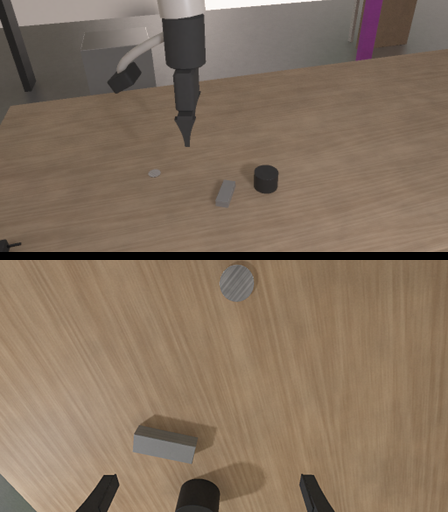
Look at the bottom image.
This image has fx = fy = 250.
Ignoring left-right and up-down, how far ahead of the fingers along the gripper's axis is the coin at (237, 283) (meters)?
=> 0.097 m.
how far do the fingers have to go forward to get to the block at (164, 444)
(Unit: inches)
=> 3.4 in.
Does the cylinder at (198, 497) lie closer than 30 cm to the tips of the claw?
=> Yes.
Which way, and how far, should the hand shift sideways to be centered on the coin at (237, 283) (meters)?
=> Right 0.015 m.
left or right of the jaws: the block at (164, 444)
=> Left.
